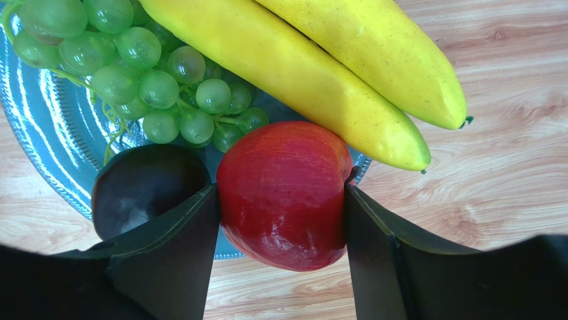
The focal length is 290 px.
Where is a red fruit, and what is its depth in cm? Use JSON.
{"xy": [285, 168], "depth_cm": 12.2}
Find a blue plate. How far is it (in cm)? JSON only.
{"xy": [62, 127], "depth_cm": 16.9}
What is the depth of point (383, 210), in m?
0.105
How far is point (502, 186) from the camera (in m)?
0.222
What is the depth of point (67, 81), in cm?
16.2
